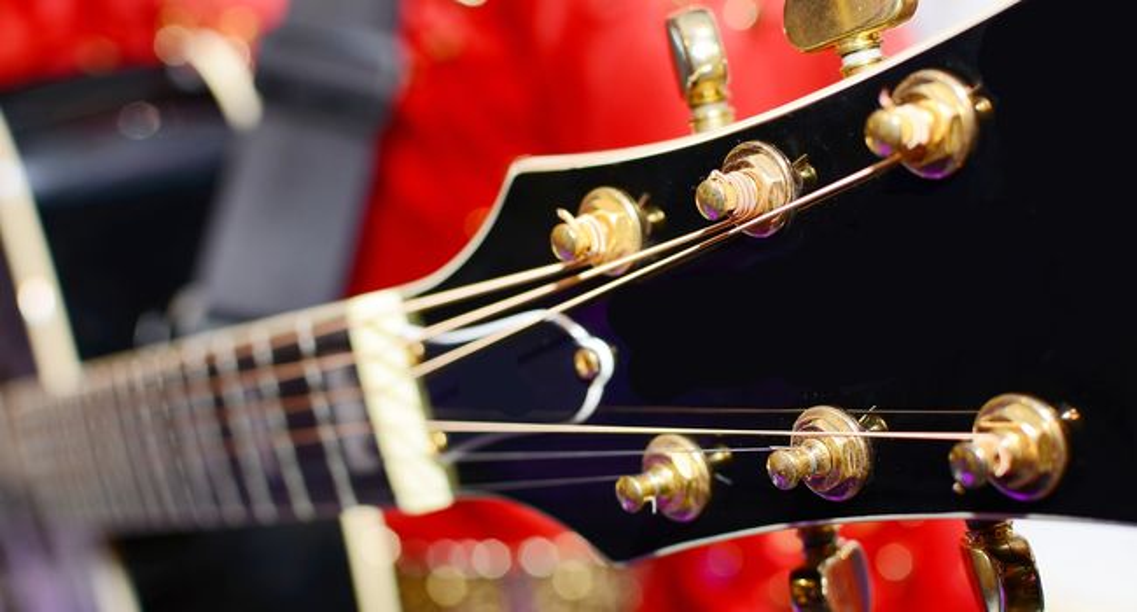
Taking depth into account, what's the distance between the gold hardware near (700, 67) and the fret wire near (280, 425)?
about 17.1 centimeters
nearer the camera? the fret wire near (280, 425) or the gold hardware near (700, 67)
the gold hardware
How far does the camera sit from the spot at (798, 310)?
about 31.8 centimeters
Which is the closer of the two, the spot at (1020, 9) or the spot at (170, 107)?
the spot at (1020, 9)
Say the depth of the spot at (70, 90).
about 59.4 centimeters
